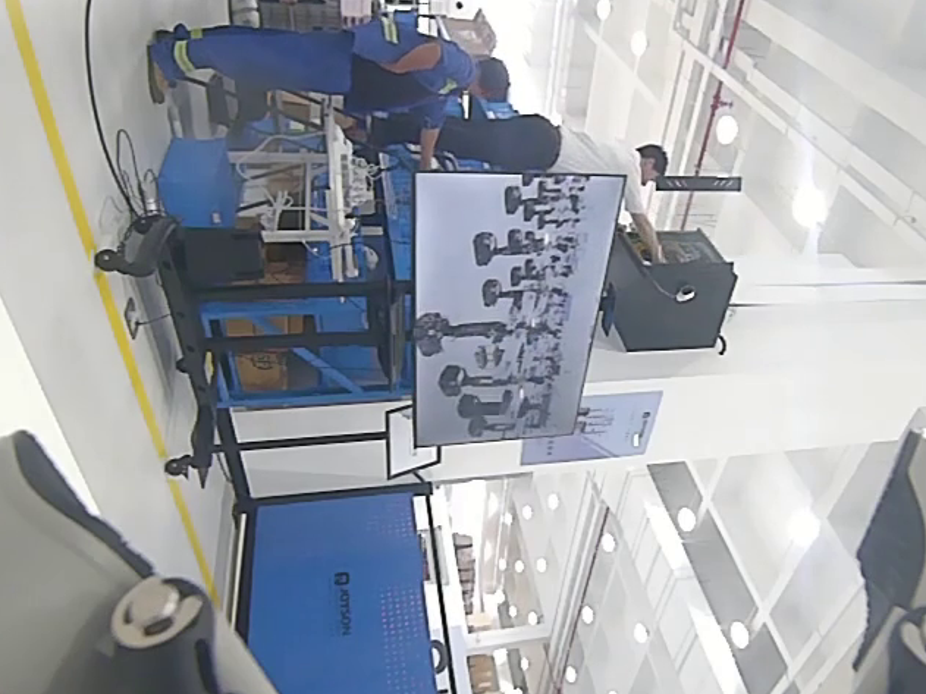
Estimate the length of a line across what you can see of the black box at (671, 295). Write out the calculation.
Actual size ~ 70.4 cm
Opposite edges: (670, 232), (673, 348)
Apparent size = sqrt((673 - 670)**2 + (348 - 232)**2) = 116 px
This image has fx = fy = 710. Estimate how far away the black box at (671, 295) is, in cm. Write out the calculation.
Distance = focal length * actual size / apparent size = 710 * 70.4 / 116 = 430.9 cm
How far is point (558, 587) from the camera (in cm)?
681.9
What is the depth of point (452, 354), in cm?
305.8
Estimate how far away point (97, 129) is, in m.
2.299
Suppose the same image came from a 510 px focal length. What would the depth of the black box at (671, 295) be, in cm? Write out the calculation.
Distance = focal length * actual size / apparent size = 510 * 70.4 / 116 = 309.5 cm
